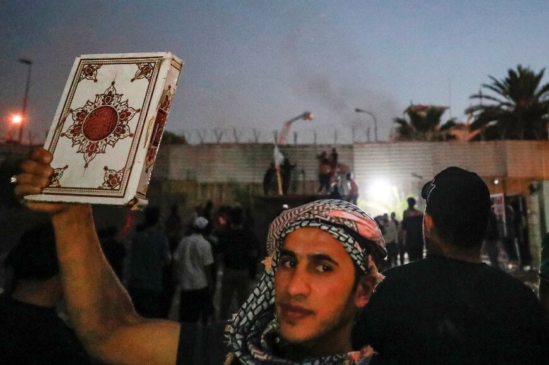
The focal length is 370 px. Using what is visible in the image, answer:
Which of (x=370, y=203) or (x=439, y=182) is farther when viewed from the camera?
(x=370, y=203)

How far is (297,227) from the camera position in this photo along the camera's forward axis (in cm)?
151

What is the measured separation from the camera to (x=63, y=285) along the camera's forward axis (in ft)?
5.29

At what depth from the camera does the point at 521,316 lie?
1659 millimetres

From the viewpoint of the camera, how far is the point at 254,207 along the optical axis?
18.5 meters

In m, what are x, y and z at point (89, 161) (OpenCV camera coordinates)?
(-0.69, -0.08, 1.37)

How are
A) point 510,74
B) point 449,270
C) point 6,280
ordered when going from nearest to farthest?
point 449,270 < point 6,280 < point 510,74

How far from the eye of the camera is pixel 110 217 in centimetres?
1759

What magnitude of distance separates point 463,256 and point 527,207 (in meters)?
12.0

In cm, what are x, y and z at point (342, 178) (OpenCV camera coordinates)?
(279, -18, 1520)

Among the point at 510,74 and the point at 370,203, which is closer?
the point at 370,203

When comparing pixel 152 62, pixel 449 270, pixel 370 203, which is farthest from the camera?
pixel 370 203

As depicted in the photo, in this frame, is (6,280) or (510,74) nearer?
(6,280)

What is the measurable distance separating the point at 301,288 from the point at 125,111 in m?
0.93

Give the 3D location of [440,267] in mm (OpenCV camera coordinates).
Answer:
(817, 419, 1813)

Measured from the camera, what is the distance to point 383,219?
11.4 meters

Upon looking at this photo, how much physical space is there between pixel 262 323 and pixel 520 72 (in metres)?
30.2

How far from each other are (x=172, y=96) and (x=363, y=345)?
1.34 metres

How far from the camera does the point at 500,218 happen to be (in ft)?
40.0

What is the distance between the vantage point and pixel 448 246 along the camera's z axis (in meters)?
1.91

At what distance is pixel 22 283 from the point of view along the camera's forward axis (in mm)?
2223

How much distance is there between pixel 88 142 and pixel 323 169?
45.1ft

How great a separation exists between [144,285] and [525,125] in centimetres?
2790
